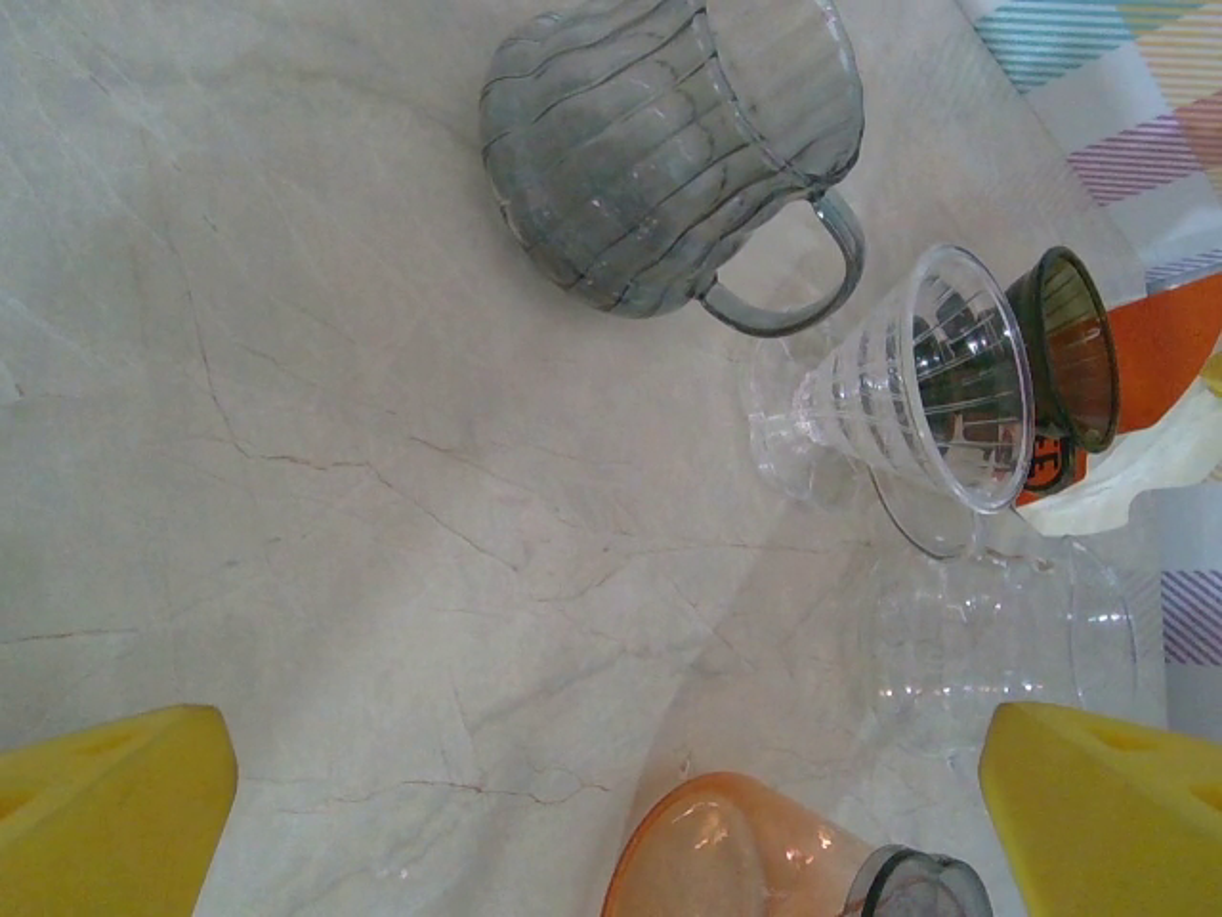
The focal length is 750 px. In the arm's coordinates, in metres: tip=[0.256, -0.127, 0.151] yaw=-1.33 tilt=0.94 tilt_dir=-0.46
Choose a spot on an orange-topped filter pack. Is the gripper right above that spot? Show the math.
Orange-topped filter pack: pixel (1169, 348)
Spot straight below the gripper: (258, 684)
Gap right in the image ≈ 0.404 m
Gap up in the image ≈ 0.152 m
Image right, in the arm's axes = (cos(yaw), sin(yaw)) = (cos(-1.33), sin(-1.33)) = (0.238, -0.971)
Image up, in the arm's axes = (-sin(yaw), cos(yaw)) = (0.971, 0.238)
Move = gap right × image right + gap up × image up = 0.404 × (0.238, -0.971) + 0.152 × (0.971, 0.238) = (0.244, -0.356) m
Goal = tip + move = (0.256, -0.127) + (0.244, -0.356) = (0.500, -0.483) m
Distance to move = √(0.244² + (-0.356)²) = 0.432 m
Lined up (within 0.02 m)? 0.432 ≥ 0.02, so no
